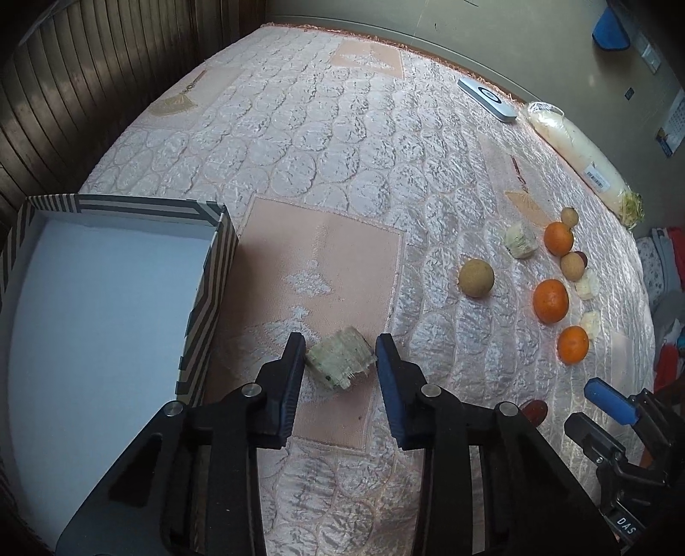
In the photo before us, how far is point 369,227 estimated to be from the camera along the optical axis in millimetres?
165

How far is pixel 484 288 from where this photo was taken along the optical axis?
14.7 cm

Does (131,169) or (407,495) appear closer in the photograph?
(407,495)

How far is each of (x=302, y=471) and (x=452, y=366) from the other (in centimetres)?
10.3

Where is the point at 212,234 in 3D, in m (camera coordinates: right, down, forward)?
(-0.072, -0.026, 0.136)

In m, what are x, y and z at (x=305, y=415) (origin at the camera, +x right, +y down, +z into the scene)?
(-0.017, 0.069, 0.120)

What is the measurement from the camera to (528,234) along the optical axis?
0.173 m

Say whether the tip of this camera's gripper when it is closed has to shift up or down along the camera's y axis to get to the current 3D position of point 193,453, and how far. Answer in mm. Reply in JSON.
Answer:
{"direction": "down", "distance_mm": 19}

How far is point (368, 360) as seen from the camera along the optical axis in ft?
0.368

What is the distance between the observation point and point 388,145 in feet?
0.655

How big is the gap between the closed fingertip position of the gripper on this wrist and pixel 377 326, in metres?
0.026

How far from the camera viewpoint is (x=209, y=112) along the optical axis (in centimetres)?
19.0

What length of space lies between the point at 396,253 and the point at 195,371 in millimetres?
129

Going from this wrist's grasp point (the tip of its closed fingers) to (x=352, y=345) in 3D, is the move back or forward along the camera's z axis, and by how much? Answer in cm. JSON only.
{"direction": "back", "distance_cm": 1.9}

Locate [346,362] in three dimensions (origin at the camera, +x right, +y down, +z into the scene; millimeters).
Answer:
(3, 35, 107)

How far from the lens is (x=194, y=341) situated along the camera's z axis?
0.096 meters

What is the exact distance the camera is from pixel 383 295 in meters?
0.150

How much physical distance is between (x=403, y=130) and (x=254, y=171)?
14.4 centimetres

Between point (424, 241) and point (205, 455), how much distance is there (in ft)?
0.548

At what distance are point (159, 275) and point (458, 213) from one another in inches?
8.33

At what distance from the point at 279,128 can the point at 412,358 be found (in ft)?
0.655

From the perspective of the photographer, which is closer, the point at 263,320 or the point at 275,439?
the point at 275,439

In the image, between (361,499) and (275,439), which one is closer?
(275,439)

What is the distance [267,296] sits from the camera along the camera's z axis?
139 millimetres

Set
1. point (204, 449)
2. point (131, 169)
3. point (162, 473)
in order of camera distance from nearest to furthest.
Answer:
point (162, 473) → point (204, 449) → point (131, 169)

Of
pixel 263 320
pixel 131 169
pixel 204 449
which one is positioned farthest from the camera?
pixel 131 169

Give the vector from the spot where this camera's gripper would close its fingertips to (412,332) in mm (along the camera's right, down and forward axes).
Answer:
(43, -5, 14)
